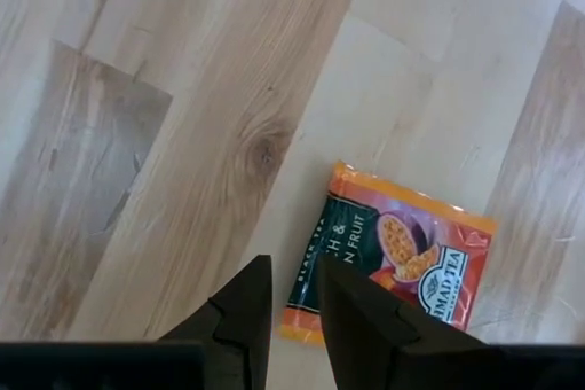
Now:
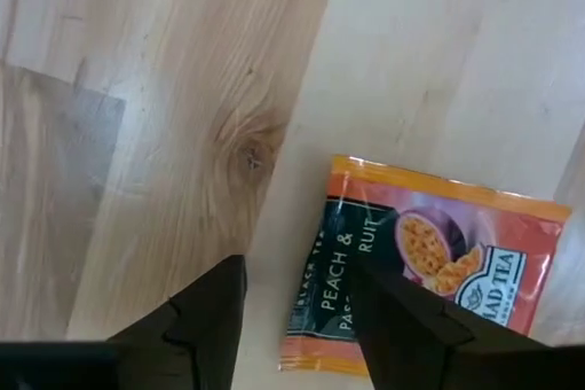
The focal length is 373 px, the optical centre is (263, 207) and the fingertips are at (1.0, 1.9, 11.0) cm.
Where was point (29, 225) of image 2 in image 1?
[74, 185]
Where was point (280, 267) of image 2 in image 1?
[283, 245]
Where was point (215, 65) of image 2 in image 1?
[245, 80]
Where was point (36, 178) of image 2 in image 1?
[88, 146]
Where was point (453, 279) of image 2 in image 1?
[418, 269]
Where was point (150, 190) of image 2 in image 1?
[181, 169]
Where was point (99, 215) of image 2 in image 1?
[136, 183]
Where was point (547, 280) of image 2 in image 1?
[482, 276]
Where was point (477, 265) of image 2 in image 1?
[435, 259]
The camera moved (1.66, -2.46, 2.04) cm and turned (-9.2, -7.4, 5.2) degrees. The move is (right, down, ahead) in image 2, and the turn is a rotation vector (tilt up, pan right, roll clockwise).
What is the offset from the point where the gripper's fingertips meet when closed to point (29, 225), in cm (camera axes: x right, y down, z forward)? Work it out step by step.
Match in image 1: (74, 185)
Lens distortion: small
Without the rotation = (74, 185) rotated by (9.2, 7.4, -5.2) degrees = (125, 141)
Shift in x = 125 - 29 = 96 px
Pixels from centre = 125 - 263 = -138 px
Depth = (focal length * move right - pixels from centre * move ahead) / shift = (373 * 1.66 - (-138) * 2.04) / 96 = (619.18 - (-281.52)) / 96 = 900.7 / 96 = 9.4 cm
Right of the camera = (x - centre x) * depth / focal length = (29 - 263) * 9.4 / 373 = -5.9 cm
Down from the camera = (y - centre y) * depth / focal length = (225 - 207) * 9.4 / 373 = 0.5 cm
Offset = (right, down, depth) - fingertips = (-5.9, 0.5, 9.4) - (1.0, 1.9, 11.0) = (-6.9, -1.4, -1.6) cm
Is that point where the fingertips would close? no
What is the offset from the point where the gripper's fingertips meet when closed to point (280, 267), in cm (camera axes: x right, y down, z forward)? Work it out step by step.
Match in image 1: (283, 245)
Lens distortion: small
Without the rotation = (283, 245) rotated by (9.2, 7.4, -5.2) degrees = (333, 181)
Shift in y = 181 - 267 = -86 px
Pixels from centre = 181 - 207 = -26 px
Depth = (focal length * move down - pixels from centre * move ahead) / shift = (373 * (-2.46) - (-26) * 2.04) / (-86) = (-917.58 - (-53.04)) / (-86) = -864.54 / (-86) = 10.1 cm
Right of the camera = (x - centre x) * depth / focal length = (280 - 263) * 10.1 / 373 = 0.5 cm
Down from the camera = (y - centre y) * depth / focal length = (267 - 207) * 10.1 / 373 = 1.6 cm
Offset = (right, down, depth) - fingertips = (0.5, 1.6, 10.1) - (1.0, 1.9, 11.0) = (-0.5, -0.3, -0.9) cm
Is that point where the fingertips would close? yes
